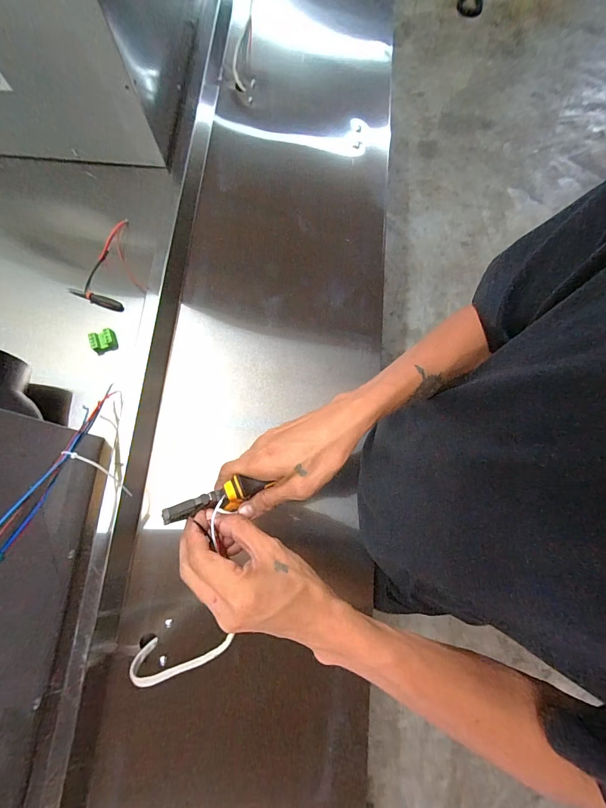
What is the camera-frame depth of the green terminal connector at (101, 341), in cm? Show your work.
Edges: (89, 346), (117, 337)
Real size parallel to the image plane ~ 3.6 cm
Size in pixels = sqrt((117 - 89)**2 + (346 - 337)**2) = 29 px
Focal length ~ 360 px
Depth = focal length * real size / size in pixels = 360 * 3.6 / 29 = 44.7 cm
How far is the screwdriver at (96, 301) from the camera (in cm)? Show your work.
Edges: (69, 289), (124, 309)
Real size parallel to the image plane ~ 7.7 cm
Size in pixels = sqrt((124 - 69)**2 + (309 - 289)**2) = 59 px
Depth = focal length * real size / size in pixels = 360 * 7.7 / 59 = 47.0 cm
